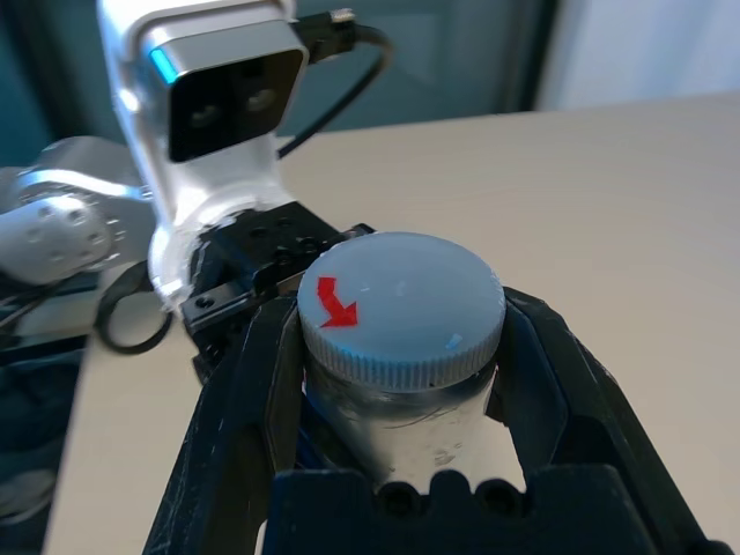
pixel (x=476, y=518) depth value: 6 centimeters
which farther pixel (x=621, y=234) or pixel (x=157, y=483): pixel (x=621, y=234)
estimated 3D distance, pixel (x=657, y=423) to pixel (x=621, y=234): 26 centimeters
